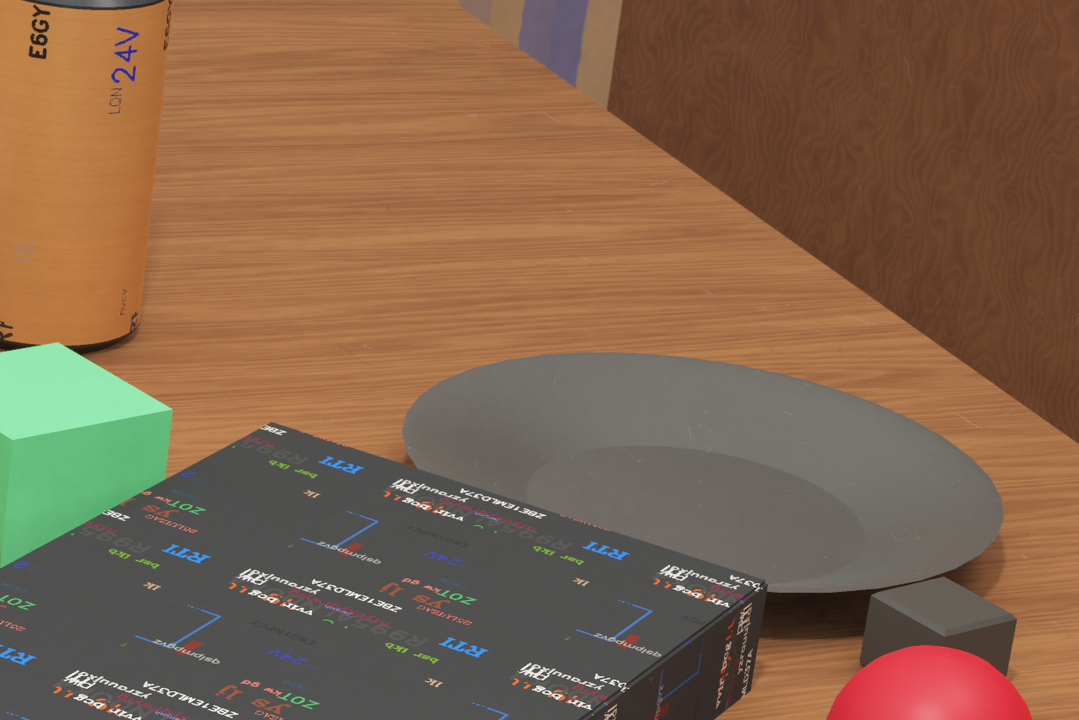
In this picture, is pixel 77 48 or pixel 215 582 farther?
pixel 77 48

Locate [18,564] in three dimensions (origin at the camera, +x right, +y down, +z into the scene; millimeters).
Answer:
(-138, 54, 1152)

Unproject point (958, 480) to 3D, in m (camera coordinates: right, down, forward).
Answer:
(0.130, 0.037, 1.344)

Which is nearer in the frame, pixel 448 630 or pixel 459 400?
pixel 448 630

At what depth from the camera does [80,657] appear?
110.3 cm

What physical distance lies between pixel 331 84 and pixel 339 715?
0.639 m

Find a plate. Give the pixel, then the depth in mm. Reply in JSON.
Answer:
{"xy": [715, 465], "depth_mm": 1365}

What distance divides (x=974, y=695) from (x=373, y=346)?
1.238ft

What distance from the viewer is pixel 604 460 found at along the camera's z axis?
1357 mm

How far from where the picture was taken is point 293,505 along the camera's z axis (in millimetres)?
1214

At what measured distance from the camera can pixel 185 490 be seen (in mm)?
1214

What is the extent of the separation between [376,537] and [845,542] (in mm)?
183

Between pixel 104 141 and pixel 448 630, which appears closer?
pixel 448 630

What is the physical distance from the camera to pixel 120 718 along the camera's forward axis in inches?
42.26

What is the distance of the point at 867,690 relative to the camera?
1.115m

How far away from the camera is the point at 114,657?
110.6 centimetres

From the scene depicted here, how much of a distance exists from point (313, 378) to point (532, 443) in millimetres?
88

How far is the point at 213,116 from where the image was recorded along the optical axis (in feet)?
5.384
